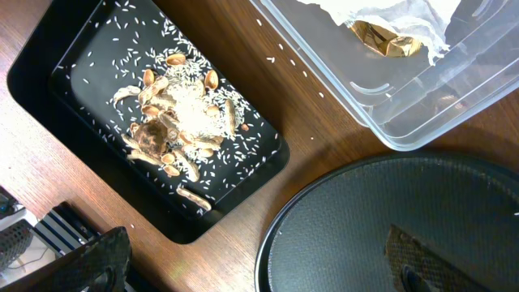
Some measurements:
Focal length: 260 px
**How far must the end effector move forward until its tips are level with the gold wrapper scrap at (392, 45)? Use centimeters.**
About 17.9 centimeters along the axis.

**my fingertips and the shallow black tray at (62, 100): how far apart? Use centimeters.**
Around 34.3 centimeters, I'd say.

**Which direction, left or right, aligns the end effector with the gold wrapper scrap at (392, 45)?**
From what I can see, right.

